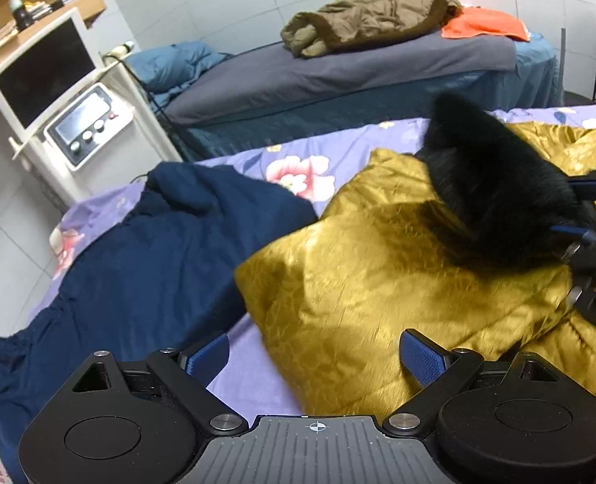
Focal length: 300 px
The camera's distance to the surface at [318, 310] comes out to 19.4 cm.
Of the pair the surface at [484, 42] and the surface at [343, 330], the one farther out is the surface at [484, 42].
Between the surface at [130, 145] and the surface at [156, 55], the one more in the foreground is the surface at [130, 145].
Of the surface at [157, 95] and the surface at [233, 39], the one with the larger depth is the surface at [233, 39].
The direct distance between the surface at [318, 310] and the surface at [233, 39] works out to 190.1 cm.
